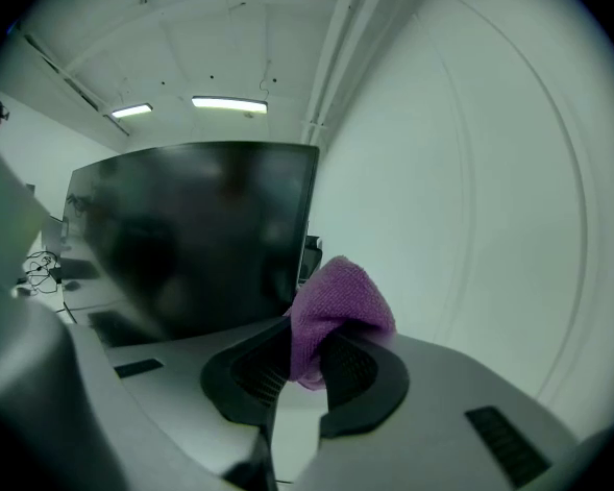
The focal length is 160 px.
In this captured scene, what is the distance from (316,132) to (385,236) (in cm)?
227.1

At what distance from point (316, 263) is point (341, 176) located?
1.087m

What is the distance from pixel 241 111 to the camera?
2.315 meters

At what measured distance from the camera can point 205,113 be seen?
2286mm

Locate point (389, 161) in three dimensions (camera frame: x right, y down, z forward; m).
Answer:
(0.478, -0.487, 0.781)

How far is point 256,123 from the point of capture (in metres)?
2.635

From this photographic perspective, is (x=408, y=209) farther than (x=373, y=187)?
No

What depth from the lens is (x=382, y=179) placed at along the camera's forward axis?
851mm

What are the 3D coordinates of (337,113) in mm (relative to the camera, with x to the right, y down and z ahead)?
(498, -2169, 2085)

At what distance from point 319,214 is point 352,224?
4.356 feet

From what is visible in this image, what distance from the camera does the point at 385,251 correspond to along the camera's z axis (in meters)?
0.757

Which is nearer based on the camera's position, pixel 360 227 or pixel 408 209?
pixel 408 209

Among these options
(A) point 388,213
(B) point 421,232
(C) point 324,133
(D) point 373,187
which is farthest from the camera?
(C) point 324,133

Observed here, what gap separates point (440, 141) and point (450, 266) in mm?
476

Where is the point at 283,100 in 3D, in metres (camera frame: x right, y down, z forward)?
(-0.410, -2.471, 2.081)

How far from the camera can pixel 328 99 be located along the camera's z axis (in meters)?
1.452

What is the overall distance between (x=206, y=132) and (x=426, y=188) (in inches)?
171.30

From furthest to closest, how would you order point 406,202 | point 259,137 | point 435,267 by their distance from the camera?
point 259,137 > point 406,202 > point 435,267

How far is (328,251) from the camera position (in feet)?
5.479

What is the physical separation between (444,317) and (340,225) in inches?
46.49

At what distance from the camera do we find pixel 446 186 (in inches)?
16.52

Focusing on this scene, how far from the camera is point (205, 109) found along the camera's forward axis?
2.209 metres

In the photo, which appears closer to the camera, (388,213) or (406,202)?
(406,202)
